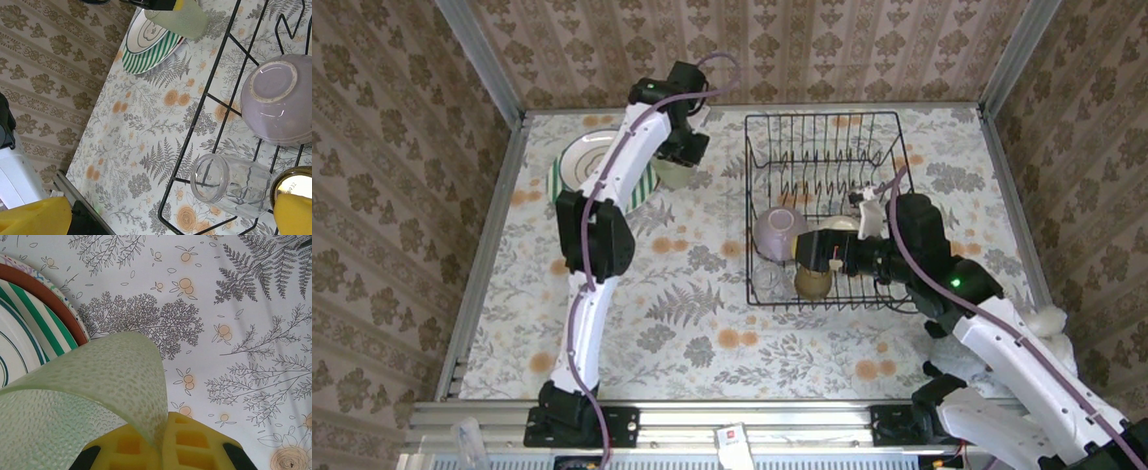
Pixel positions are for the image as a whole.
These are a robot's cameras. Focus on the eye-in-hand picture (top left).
To reach the amber cup @ (x=300, y=183), the hand has to go right.
The forward distance from the fingertips along the gripper's axis to the amber cup @ (x=300, y=183) is 6 cm.
